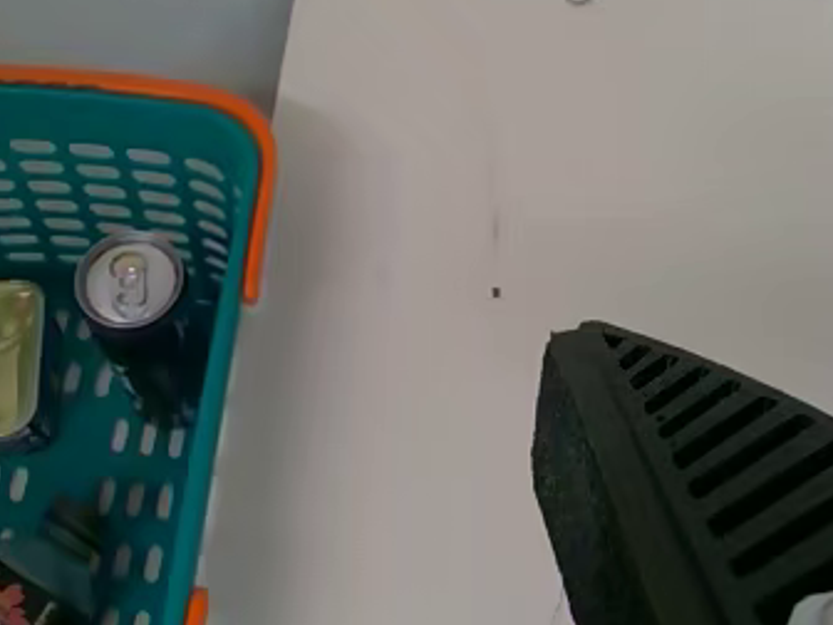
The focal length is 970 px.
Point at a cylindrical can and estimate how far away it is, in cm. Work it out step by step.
Pixel: (132, 283)
Edge pixels: (99, 345), (192, 315)
Size in the image = sqrt((192 - 99)^2 + (345 - 315)^2) = 98 px
Actual size ≈ 4.9 cm
Distance from the camera = focal length * actual size / size in the image = 970 * 4.9 / 98 = 48.5 cm
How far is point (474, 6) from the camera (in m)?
0.581
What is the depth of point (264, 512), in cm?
44.0
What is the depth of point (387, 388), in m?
0.468
